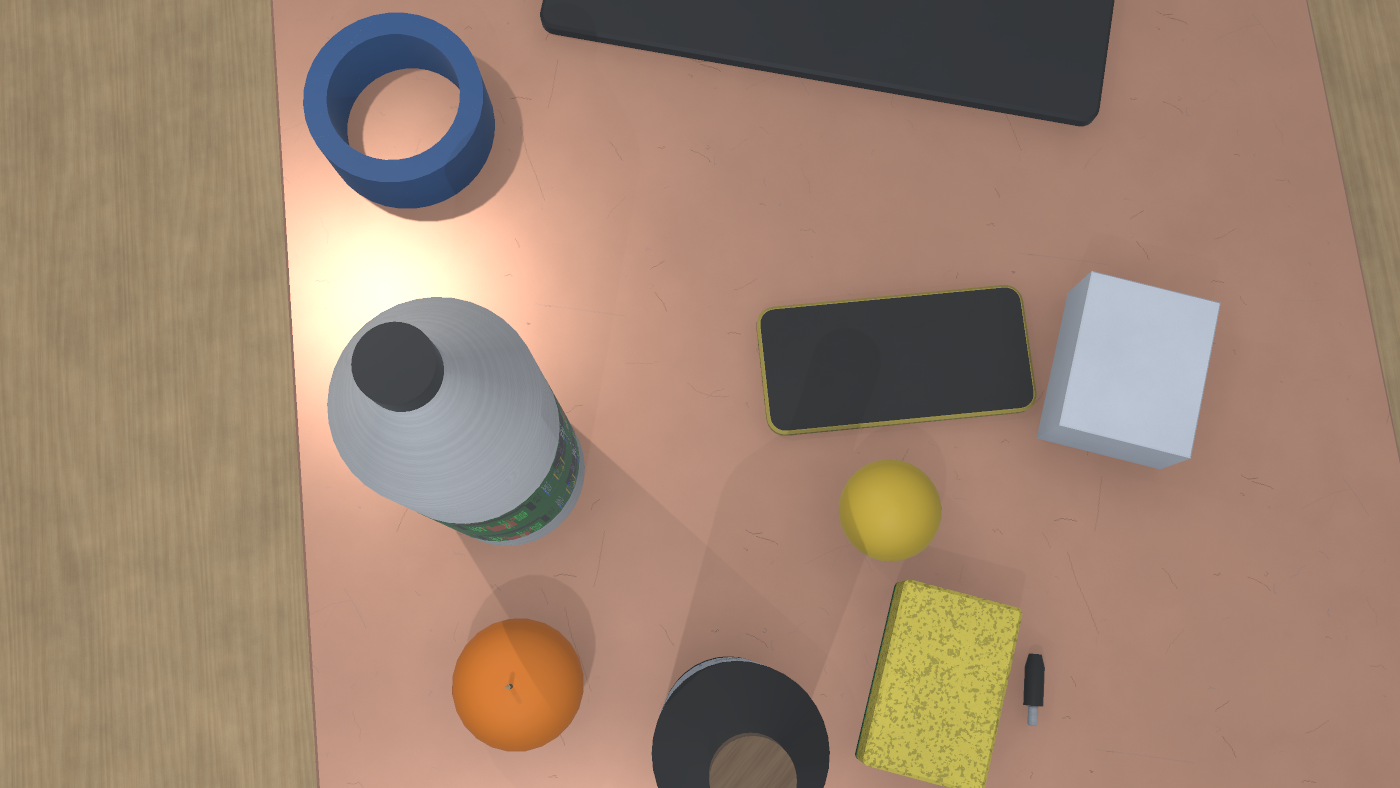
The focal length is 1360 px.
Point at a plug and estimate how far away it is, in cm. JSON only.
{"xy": [1034, 686], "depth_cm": 75.7}
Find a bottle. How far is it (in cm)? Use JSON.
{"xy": [455, 422], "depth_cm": 51.5}
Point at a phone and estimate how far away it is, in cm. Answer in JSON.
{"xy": [895, 360], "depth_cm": 79.2}
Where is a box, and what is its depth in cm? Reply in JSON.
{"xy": [1129, 371], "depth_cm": 74.8}
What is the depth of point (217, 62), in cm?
150.9
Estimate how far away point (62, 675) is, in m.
1.391
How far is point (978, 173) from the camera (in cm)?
82.1
